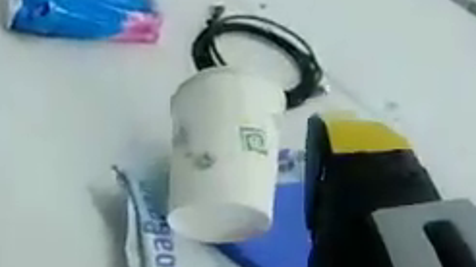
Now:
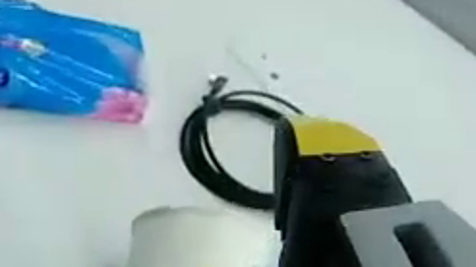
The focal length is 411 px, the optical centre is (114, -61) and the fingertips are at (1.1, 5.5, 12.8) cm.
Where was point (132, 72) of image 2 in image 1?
out of view
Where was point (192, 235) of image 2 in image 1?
[227, 88]
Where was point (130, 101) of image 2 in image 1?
[148, 22]
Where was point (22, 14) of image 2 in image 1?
out of view
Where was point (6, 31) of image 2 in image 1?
out of view
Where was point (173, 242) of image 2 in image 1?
[213, 94]
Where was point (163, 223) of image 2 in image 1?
[203, 82]
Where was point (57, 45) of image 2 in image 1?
out of view
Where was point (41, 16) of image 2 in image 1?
out of view
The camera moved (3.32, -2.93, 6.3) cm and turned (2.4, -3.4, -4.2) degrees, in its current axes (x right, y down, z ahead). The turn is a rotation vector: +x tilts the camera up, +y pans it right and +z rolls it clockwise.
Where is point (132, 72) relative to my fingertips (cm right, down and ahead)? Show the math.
Match in image 1: out of view, so can't triangulate
Depth by eye ≈ 29.5 cm
Right of the camera ≈ 1.3 cm
Down from the camera ≈ 9.9 cm
From the fingertips = (right, down, depth) - fingertips = (1.3, 9.9, 29.5) - (1.1, 5.5, 12.8) = (0.2, 4.4, 16.7) cm
Between the fingers? no
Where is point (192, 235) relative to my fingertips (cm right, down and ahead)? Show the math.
Match in image 1: (227, 88)
Lens distortion: too large to triangulate
Depth by eye ≈ 13.7 cm
Right of the camera ≈ 3.3 cm
Down from the camera ≈ 12.3 cm
From the fingertips = (right, down, depth) - fingertips = (3.3, 12.3, 13.7) - (1.1, 5.5, 12.8) = (2.2, 6.8, 0.9) cm
Between the fingers? no
